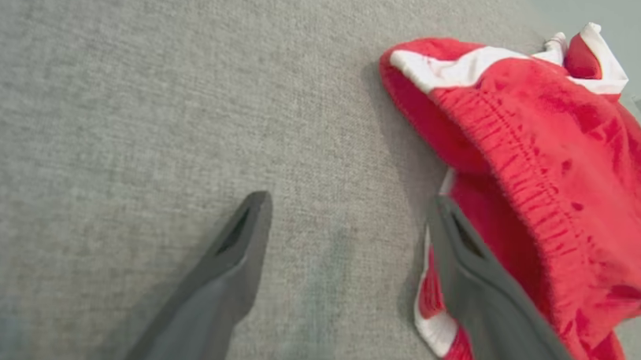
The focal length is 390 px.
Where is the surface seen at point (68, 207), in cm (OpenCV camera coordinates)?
(-5.3, 0.6, 8.2)

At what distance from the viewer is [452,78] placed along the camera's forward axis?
0.138 meters

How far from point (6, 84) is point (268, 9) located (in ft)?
0.256

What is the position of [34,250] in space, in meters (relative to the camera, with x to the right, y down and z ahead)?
(-0.057, 0.014, 0.077)

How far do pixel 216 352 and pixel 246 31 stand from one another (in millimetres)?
93

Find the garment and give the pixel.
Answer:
[561,174]

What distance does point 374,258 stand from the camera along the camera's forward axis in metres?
0.126

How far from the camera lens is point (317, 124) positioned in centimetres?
12.7

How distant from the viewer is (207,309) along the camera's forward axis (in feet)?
0.231

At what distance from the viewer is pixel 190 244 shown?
94 mm

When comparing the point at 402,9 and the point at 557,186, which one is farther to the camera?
the point at 402,9

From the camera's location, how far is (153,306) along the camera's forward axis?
8.6 centimetres

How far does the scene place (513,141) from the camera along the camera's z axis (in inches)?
4.91

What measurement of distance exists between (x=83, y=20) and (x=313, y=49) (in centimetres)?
7.0

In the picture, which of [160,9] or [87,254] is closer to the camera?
[87,254]

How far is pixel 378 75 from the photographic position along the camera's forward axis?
0.153 m

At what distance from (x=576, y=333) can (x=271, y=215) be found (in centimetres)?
10.9
